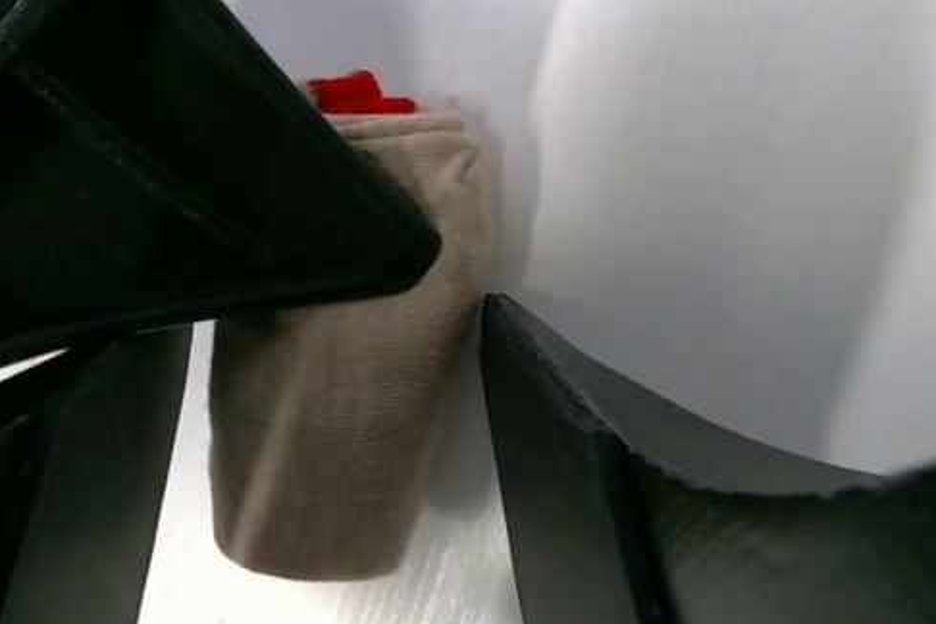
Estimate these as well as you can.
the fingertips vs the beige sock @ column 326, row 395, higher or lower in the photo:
higher
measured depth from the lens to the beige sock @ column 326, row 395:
13.4 cm
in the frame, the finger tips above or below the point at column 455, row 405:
above
